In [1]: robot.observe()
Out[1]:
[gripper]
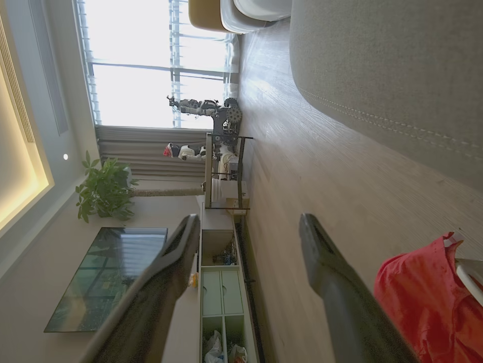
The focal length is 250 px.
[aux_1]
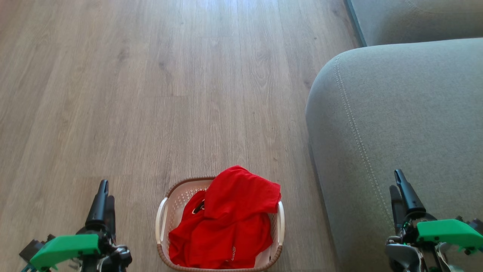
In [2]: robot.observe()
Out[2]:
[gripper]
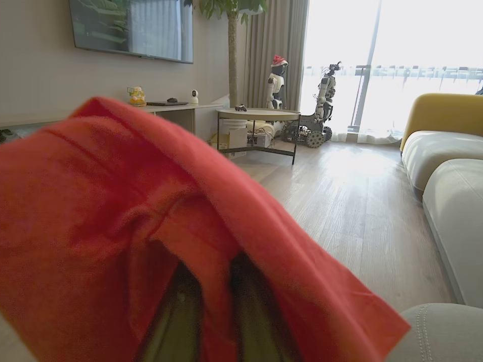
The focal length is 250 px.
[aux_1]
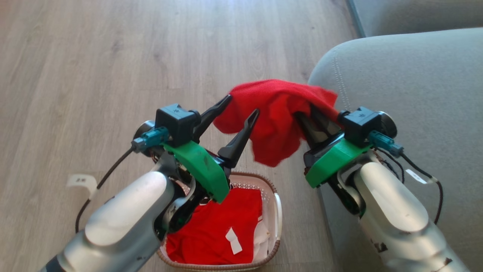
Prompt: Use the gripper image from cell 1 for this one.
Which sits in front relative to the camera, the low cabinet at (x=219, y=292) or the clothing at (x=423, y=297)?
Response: the clothing

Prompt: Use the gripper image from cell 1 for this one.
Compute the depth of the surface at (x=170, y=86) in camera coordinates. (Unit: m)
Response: 3.75 m

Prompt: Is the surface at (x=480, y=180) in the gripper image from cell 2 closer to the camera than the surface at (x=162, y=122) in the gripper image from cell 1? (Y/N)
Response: Y

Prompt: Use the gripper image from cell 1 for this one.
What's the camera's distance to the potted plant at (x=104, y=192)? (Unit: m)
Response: 2.98 m

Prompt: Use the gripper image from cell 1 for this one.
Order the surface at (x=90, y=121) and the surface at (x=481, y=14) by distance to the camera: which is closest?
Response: the surface at (x=481, y=14)

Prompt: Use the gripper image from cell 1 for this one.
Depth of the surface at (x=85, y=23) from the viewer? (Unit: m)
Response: 3.34 m

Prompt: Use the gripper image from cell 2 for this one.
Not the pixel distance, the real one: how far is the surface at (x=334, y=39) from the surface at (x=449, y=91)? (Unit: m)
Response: 1.51 m

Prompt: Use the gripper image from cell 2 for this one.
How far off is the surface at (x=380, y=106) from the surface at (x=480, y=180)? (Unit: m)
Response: 2.77 m

